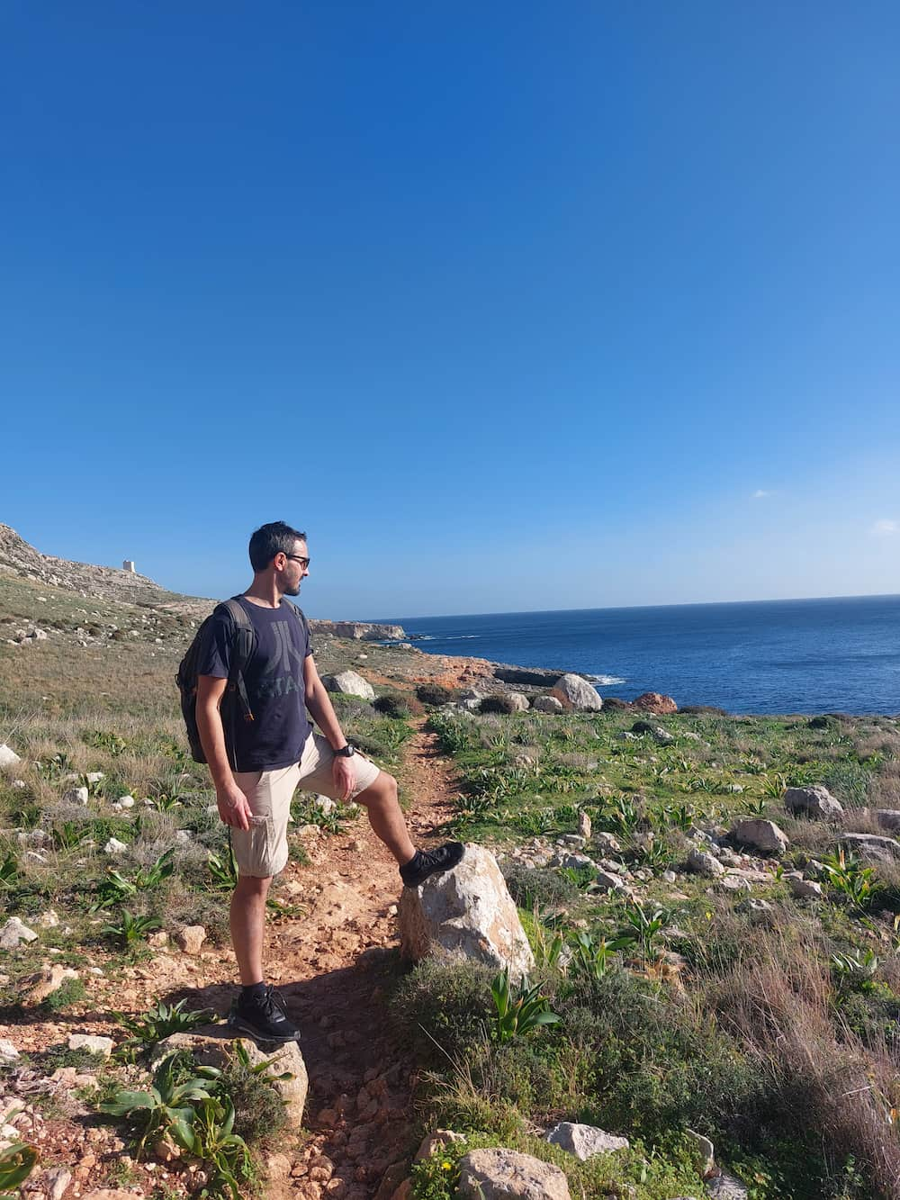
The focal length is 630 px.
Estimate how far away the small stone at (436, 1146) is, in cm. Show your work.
Edge pixels: (414, 1160), (464, 1136)
Physical size ≈ 21.4 cm
Apparent size = √((464 − 414)² + (1160 − 1136)²) = 55 px
Distance from the camera = focal length × physical size / apparent size = 630 × 21.4 / 55 = 245.1 cm
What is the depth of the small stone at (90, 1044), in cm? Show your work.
Edge pixels: (66, 1041), (113, 1048)
Physical size ≈ 21.9 cm
Apparent size = √((113 − 66)² + (1048 − 1041)²) = 48 px
Distance from the camera = focal length × physical size / apparent size = 630 × 21.9 / 48 = 287.4 cm
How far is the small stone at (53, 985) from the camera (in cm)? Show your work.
Edge pixels: (28, 1002), (76, 971)
Physical size ≈ 32.1 cm
Apparent size = √((76 − 28)² + (1002 − 971)²) = 57 px
Distance from the camera = focal length × physical size / apparent size = 630 × 32.1 / 57 = 354.8 cm
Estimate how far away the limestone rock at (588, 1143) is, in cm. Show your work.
Edge pixels: (557, 1124), (628, 1149)
Physical size ≈ 29.4 cm
Apparent size = √((628 − 557)² + (1149 − 1124)²) = 75 px
Distance from the camera = focal length × physical size / apparent size = 630 × 29.4 / 75 = 247.0 cm
